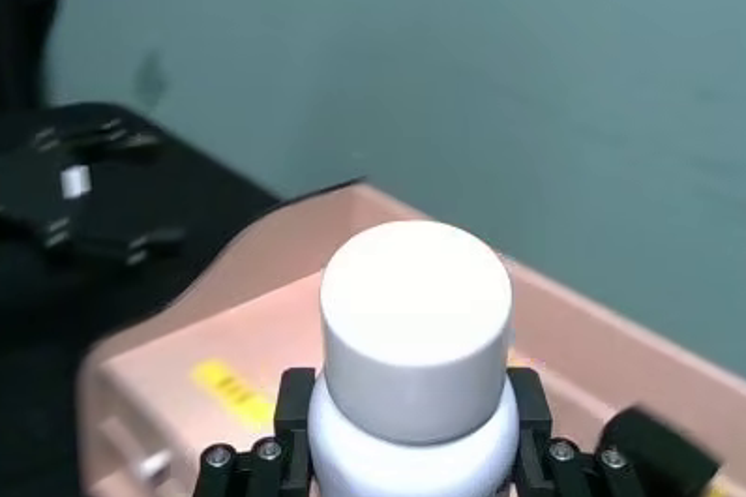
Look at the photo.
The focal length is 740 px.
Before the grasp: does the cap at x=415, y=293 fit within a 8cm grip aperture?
Yes

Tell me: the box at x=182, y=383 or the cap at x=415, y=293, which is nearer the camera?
cap

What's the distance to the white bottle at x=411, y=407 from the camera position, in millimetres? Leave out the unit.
125

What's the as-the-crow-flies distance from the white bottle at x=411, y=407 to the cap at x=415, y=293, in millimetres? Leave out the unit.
19

